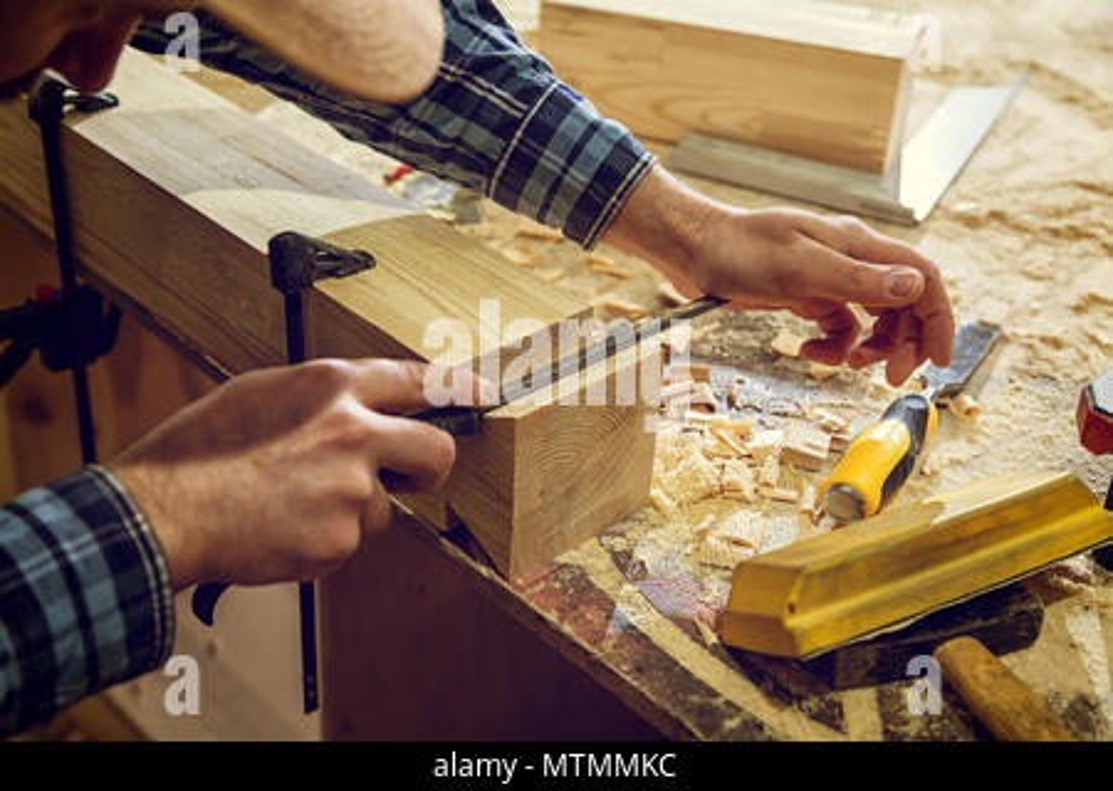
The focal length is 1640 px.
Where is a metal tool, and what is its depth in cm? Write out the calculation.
Position in the image: (295, 283)
Edges: (305, 708), (310, 238)
Size in pixels = sqrt((310 - 305)**2 + (708 - 238)**2) = 470 px
Actual size ~ 27.6 cm
Distance from the camera = focal length * actual size / size in pixels = 1640 * 27.6 / 470 = 96.3 cm
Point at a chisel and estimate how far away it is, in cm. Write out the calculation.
Position in the image: (567, 367)
Edges: (414, 418), (728, 300)
Size in pixels = sqrt((728 - 414)**2 + (418 - 300)**2) = 335 px
Actual size ~ 18.6 cm
Distance from the camera = focal length * actual size / size in pixels = 1640 * 18.6 / 335 = 91.1 cm
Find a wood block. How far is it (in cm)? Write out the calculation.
Position in the image: (555, 470)
Edges: (476, 535), (659, 369)
Size in pixels = sqrt((659 - 476)**2 + (535 - 369)**2) = 247 px
Actual size ~ 14.0 cm
Distance from the camera = focal length * actual size / size in pixels = 1640 * 14.0 / 247 = 93.0 cm
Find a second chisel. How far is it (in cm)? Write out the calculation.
Position in the image: (901, 433)
Edges: (832, 515), (993, 325)
Size in pixels = sqrt((993 - 832)**2 + (515 - 325)**2) = 249 px
Actual size ~ 15.0 cm
Distance from the camera = focal length * actual size / size in pixels = 1640 * 15.0 / 249 = 98.8 cm
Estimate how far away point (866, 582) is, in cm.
89.0
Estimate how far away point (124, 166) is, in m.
1.08
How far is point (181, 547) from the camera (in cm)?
83.3
